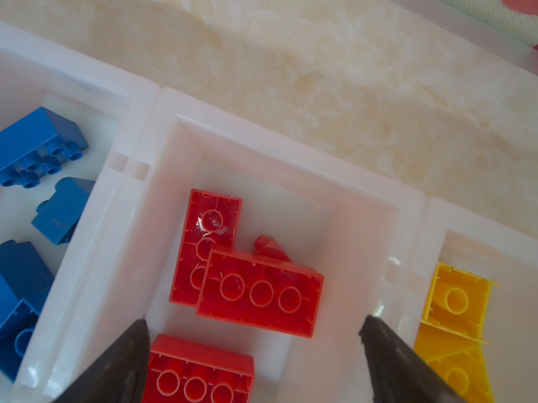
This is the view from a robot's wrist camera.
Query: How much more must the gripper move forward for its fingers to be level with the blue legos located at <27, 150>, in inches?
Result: Approximately 3.3 inches.
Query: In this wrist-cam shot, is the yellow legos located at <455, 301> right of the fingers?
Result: Yes.
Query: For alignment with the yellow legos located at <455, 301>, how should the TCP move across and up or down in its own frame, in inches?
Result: 4.4 inches right and 1.3 inches down.
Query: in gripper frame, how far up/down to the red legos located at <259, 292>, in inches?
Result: 1.1 inches down.
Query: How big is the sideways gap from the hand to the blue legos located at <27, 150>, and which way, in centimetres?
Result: 13.1 centimetres left.
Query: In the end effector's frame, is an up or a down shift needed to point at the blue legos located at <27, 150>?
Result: Up.
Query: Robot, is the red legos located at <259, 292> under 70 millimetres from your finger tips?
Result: Yes.
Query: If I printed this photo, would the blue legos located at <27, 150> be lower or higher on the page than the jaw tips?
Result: Higher.
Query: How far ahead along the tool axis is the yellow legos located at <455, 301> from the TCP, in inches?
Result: Approximately 1.6 inches.
